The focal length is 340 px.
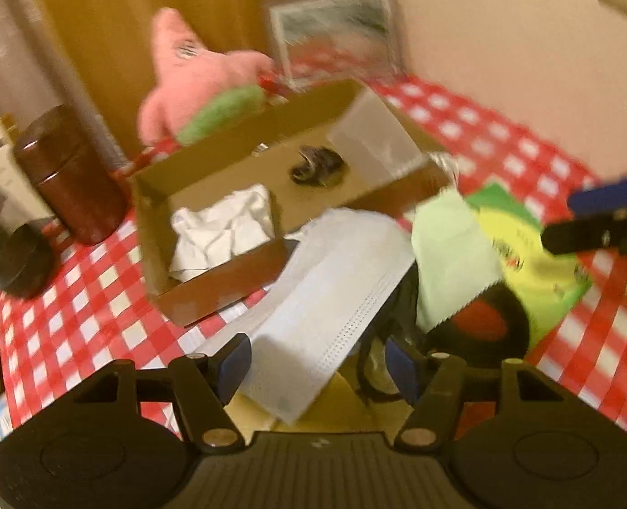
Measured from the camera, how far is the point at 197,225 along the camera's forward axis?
35.9 centimetres

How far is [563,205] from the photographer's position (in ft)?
1.096

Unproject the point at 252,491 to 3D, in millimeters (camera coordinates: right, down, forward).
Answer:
(-10, 39, 45)

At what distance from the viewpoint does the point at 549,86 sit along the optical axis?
34.6 centimetres

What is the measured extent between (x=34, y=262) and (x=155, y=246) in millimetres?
235

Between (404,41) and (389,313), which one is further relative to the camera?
(404,41)

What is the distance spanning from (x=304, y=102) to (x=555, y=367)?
1.453ft

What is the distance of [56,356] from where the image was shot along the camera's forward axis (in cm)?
33.2

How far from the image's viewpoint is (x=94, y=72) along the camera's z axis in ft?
1.306

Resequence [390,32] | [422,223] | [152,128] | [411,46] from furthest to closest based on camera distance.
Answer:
[411,46]
[390,32]
[152,128]
[422,223]

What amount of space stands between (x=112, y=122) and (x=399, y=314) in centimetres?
55.0

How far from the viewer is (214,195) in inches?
17.06

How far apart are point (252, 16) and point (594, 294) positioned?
68.4 centimetres

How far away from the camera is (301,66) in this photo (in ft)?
1.676

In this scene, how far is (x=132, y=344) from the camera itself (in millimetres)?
332

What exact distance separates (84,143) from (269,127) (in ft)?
0.864

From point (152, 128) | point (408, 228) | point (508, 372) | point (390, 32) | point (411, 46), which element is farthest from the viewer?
point (411, 46)

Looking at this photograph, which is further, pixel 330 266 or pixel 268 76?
pixel 268 76

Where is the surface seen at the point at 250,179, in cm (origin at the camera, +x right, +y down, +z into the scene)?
(-8.4, -9.9, 43.7)

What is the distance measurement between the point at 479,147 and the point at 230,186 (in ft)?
1.130

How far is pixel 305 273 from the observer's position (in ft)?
0.679

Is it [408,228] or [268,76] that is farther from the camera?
[268,76]

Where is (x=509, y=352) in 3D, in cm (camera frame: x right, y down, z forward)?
(13.0, 6.5, 19.1)
